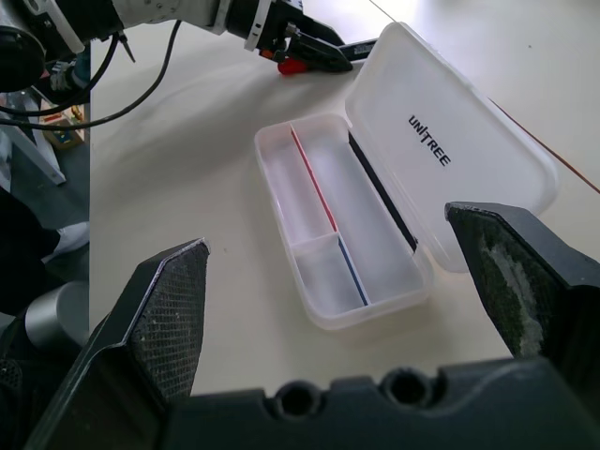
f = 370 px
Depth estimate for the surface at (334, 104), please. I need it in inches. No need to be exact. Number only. 15
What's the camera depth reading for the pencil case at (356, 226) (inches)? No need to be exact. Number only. 11
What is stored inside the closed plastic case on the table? The plastic case is actually open, and its compartments look empty.
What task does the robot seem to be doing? It seems to be handling a red-and-black item beside an open plastic case, perhaps to pack it.
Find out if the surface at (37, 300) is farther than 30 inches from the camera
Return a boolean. false
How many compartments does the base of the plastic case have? Three compartments
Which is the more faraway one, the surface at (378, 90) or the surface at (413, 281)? surface at (378, 90)
